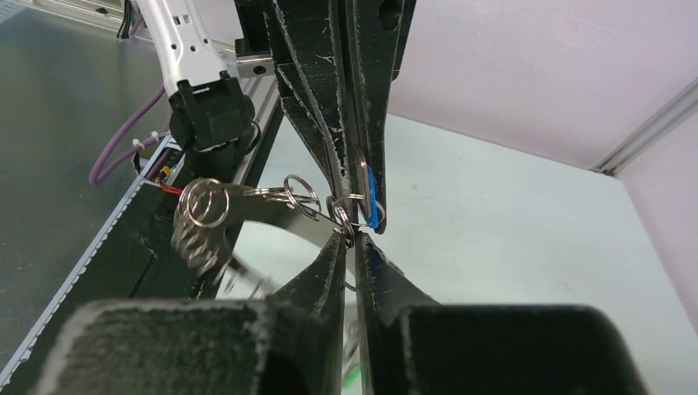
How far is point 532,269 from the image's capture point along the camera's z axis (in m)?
0.54

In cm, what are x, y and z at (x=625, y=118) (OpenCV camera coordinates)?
(55.1, -16.1, 70.6)

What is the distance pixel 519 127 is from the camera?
75.7 cm

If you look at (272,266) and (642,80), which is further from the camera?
(642,80)

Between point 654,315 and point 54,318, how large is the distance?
0.79 m

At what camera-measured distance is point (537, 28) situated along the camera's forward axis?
23.62 inches

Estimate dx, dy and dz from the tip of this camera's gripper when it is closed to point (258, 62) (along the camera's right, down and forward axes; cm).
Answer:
(-4.2, -8.0, 1.3)

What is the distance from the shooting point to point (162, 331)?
3.3 centimetres

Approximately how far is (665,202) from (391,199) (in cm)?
52.3

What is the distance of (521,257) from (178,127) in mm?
513

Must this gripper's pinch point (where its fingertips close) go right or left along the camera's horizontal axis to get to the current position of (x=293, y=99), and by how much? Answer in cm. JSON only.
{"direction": "left", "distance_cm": 2.7}

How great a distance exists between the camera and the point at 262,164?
0.54 metres

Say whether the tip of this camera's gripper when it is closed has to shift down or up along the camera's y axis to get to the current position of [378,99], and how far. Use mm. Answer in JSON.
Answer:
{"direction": "up", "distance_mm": 51}

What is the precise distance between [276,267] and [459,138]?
44.2 centimetres

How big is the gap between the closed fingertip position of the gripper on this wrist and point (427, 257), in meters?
0.38

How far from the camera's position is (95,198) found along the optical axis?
44.1cm

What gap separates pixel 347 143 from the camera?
0.12 m

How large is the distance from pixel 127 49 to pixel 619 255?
3.057 ft

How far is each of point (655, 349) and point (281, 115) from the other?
675 mm

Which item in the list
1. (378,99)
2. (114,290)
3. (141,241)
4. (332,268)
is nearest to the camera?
(332,268)

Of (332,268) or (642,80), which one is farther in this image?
(642,80)

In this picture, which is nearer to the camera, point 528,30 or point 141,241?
point 141,241

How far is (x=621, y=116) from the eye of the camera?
70.3cm

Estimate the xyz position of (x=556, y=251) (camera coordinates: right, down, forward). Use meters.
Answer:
(0.333, 0.086, 0.574)

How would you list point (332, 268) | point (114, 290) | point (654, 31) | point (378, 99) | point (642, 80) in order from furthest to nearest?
point (642, 80), point (654, 31), point (114, 290), point (378, 99), point (332, 268)

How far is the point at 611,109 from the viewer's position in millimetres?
694

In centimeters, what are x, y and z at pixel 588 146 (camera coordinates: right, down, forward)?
(51.7, -11.6, 76.7)
